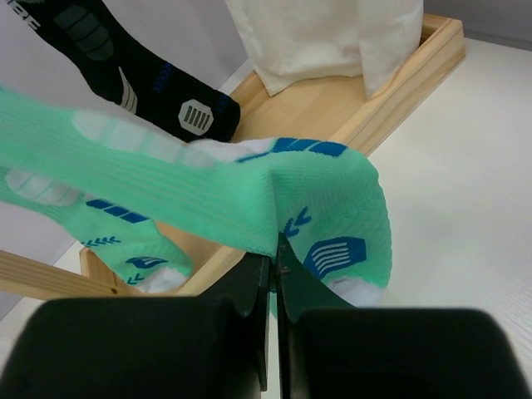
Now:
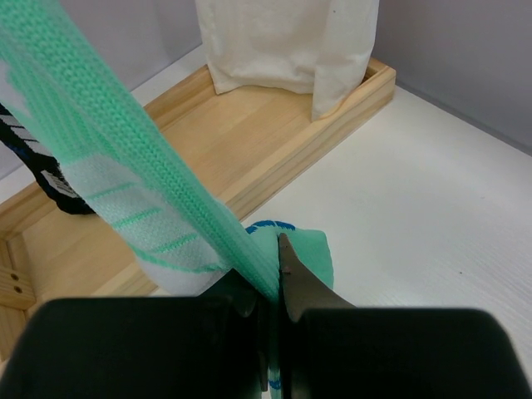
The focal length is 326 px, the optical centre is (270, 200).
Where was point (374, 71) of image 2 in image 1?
[433, 29]
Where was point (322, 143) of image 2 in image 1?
[379, 125]
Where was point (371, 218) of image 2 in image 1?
[447, 203]
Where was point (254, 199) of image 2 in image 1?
hidden
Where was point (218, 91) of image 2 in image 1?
[271, 93]
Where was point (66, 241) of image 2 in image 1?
hidden
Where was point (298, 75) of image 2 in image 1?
[346, 56]
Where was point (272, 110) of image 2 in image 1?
[325, 100]
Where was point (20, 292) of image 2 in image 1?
hidden
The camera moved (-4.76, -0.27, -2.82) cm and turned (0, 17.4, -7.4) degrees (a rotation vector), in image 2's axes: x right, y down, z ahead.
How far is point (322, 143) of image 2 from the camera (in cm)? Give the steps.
Match in image 1: (379, 125)
Lens distortion: small
With the camera's turn undone = (379, 125) rotated by (0, -17.4, 7.4) degrees = (285, 137)
Disparity in x = 285 - 322 = -37 px
Pixels from centre = 285 - 270 = 15 px
Depth = (focal length · move right - pixels from centre · move ahead) / disparity = (326 · (-4.76) - 15 · (-2.82)) / (-37) = (-1551.76 - (-42.3)) / (-37) = -1509.46 / (-37) = 40.8 cm
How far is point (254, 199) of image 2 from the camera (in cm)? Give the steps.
Match in image 1: hidden, so can't triangulate
Estimated depth ≈ 39.7 cm
